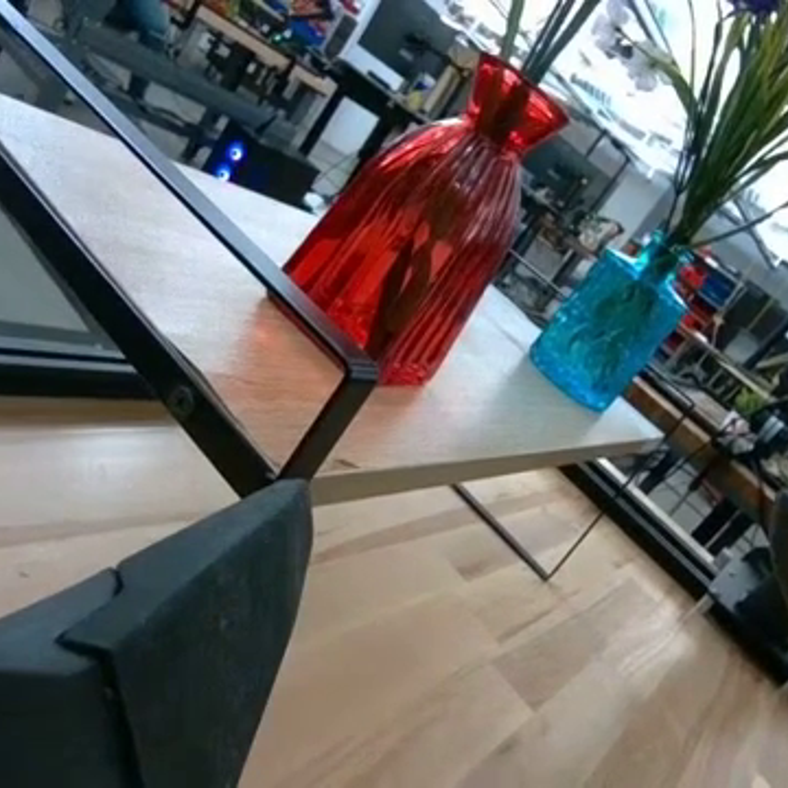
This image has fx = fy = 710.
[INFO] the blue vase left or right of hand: Right
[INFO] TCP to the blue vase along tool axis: 32 centimeters
